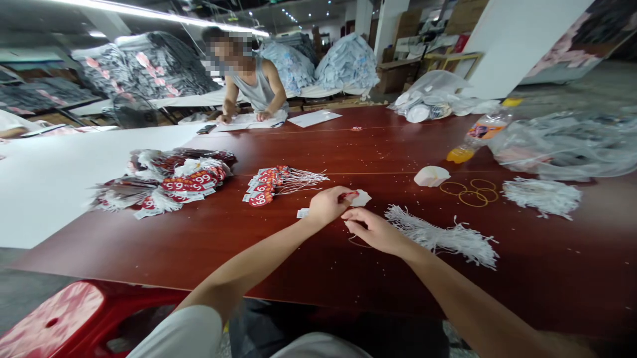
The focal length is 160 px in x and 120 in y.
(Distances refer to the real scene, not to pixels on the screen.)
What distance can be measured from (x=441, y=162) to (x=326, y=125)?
667 mm

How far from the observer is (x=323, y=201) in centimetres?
35.5

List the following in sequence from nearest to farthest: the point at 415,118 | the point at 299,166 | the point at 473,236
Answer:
the point at 473,236 → the point at 299,166 → the point at 415,118

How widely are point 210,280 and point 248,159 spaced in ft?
2.157

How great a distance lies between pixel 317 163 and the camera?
648 mm

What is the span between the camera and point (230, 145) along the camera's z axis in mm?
945

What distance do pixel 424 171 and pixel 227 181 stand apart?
2.378 ft

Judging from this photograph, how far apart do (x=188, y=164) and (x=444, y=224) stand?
87.8 centimetres

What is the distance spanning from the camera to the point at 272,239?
312 mm

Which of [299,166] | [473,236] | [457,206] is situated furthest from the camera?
[299,166]

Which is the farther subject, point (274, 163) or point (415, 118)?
point (415, 118)

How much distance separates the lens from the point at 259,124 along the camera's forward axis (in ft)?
3.470

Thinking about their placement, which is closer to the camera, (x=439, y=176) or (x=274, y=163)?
(x=439, y=176)

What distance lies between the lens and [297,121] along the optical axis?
1.061 meters

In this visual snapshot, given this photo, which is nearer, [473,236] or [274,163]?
[473,236]

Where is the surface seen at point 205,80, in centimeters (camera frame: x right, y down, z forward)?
(-176.0, -218.8, 251.5)

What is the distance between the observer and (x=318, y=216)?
34.6 cm

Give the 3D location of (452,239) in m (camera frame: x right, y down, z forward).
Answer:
(0.312, 0.169, 0.351)

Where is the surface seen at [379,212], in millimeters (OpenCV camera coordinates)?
(186, 112, 441)

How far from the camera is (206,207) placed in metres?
0.557

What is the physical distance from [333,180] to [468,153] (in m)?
0.479

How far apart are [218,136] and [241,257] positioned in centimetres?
114.7

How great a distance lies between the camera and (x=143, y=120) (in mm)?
1702
